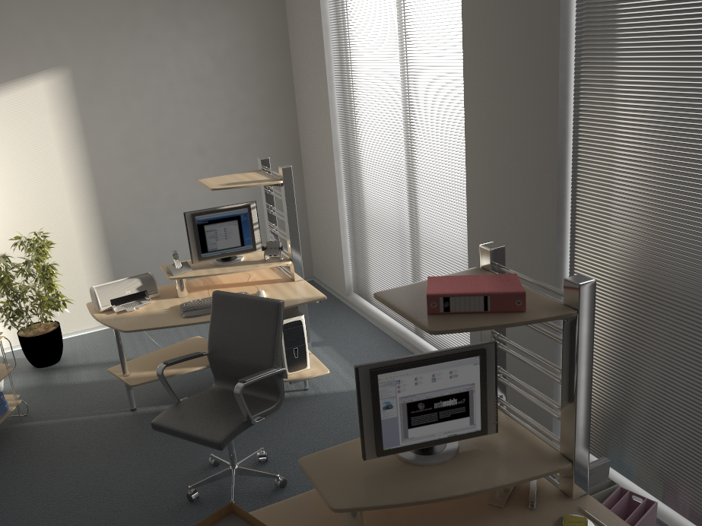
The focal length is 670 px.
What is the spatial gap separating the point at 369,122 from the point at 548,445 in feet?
11.1

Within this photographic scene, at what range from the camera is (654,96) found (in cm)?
288

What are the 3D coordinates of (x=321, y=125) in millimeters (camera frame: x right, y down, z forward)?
(-266, -1226, 6023)

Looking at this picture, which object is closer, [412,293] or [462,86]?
[412,293]

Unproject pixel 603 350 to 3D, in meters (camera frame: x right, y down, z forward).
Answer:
(1.29, 0.45, 3.48)

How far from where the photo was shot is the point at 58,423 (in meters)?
4.65

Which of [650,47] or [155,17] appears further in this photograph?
[155,17]

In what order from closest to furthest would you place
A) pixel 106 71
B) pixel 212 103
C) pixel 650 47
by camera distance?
pixel 650 47 → pixel 106 71 → pixel 212 103

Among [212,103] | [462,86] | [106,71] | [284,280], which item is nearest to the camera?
[462,86]

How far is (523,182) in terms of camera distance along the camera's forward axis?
3659 mm

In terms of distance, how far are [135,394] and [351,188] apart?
247 centimetres

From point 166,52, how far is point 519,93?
351cm

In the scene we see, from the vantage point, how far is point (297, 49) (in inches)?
242

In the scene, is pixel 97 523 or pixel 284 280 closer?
pixel 97 523

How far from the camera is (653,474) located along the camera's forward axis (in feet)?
10.9

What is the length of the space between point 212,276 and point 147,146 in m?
1.62

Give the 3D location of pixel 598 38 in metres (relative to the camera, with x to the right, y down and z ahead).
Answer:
(1.12, -1.02, 3.07)

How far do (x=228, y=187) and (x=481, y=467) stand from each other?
9.20ft

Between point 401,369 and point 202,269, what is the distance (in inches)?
109

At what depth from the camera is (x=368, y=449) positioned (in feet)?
7.91

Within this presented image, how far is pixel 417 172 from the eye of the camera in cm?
477

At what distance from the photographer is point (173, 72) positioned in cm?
591

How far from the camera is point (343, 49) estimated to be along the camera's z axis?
17.9 feet
